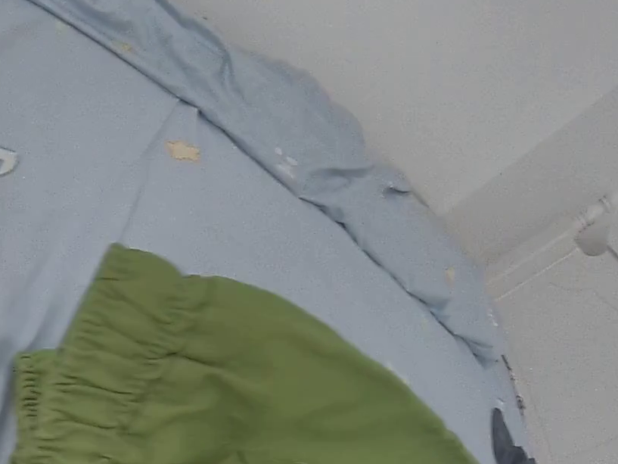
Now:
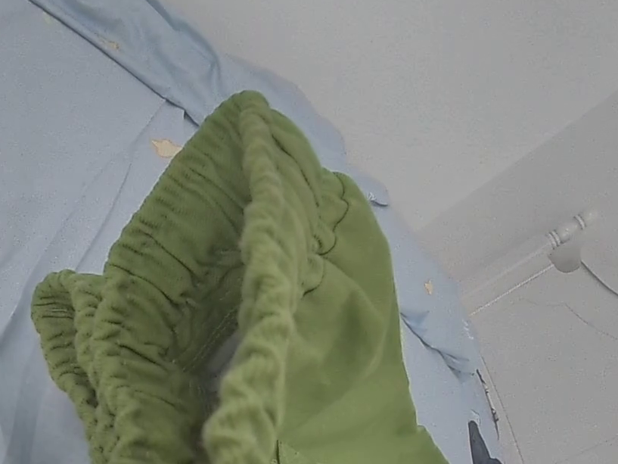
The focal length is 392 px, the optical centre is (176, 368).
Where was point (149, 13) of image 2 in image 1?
[160, 14]
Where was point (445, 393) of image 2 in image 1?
[468, 382]
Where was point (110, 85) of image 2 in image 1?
[124, 91]
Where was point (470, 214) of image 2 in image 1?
[495, 196]
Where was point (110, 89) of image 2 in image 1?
[125, 94]
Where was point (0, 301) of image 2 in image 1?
[31, 310]
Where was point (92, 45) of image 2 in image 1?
[106, 50]
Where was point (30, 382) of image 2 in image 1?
hidden
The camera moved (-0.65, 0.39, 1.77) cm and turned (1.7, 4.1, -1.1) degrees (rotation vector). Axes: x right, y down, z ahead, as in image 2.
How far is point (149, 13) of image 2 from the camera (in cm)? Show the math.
Same point in image 1: (160, 14)
Lens distortion: too large to triangulate
Depth ≈ 36.1 cm
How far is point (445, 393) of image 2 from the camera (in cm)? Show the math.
Same point in image 1: (468, 382)
Lens distortion: too large to triangulate
Depth ≈ 58.2 cm
